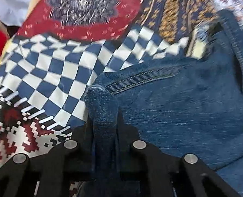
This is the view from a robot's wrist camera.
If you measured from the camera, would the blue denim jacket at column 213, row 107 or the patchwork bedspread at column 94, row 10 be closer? The blue denim jacket.
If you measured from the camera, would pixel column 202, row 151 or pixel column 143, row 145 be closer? Pixel column 143, row 145.
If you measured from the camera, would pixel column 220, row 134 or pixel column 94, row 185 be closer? Pixel column 94, row 185.
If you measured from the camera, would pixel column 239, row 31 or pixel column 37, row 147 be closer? Pixel column 37, row 147.
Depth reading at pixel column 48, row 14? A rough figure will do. About 20 centimetres.
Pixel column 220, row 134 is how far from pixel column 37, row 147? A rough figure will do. About 18 centimetres.
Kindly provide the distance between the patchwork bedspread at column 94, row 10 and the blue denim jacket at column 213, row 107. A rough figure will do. About 22 centimetres.
